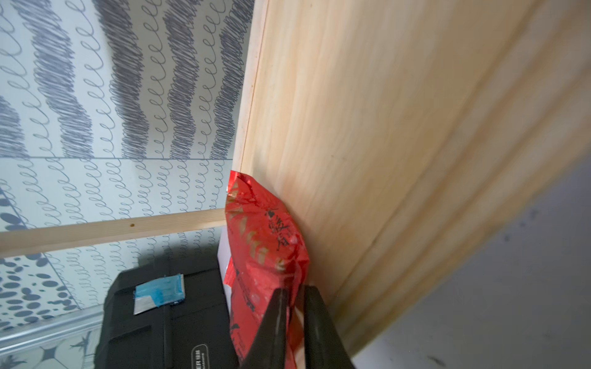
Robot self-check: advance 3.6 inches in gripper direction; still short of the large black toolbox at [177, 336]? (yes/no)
Yes.
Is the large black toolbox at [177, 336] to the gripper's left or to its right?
Left.
